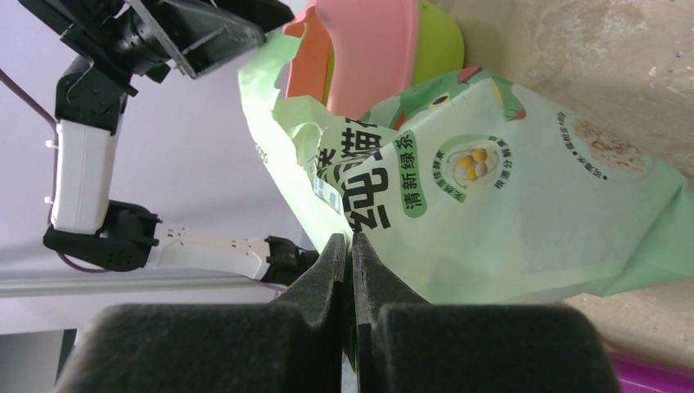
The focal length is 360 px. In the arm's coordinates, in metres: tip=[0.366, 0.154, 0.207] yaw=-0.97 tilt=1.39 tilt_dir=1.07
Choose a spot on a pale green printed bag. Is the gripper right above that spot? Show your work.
Pale green printed bag: pixel (511, 208)
Spot straight below the gripper: (639, 246)
Error right in the picture ≈ 0.019 m, ignoring height (the point only appears left of the landing spot because of the viewpoint)
Error up in the picture ≈ 0.014 m
Picture right, in the arm's axes = (cos(yaw), sin(yaw)) = (cos(-0.97), sin(-0.97)) = (0.565, -0.825)
Picture up, in the arm's axes = (-sin(yaw), cos(yaw)) = (0.825, 0.565)
Move = error right · picture right + error up · picture up = 0.019 · (0.565, -0.825) + 0.014 · (0.825, 0.565) = (0.022, -0.008) m
Goal = tip + move = (0.366, 0.154) + (0.022, -0.008) = (0.388, 0.146) m
Distance to move = √(0.022² + (-0.008)²) = 0.023 m
Lined up (within 0.02 m)? 0.023 ≥ 0.02, so no
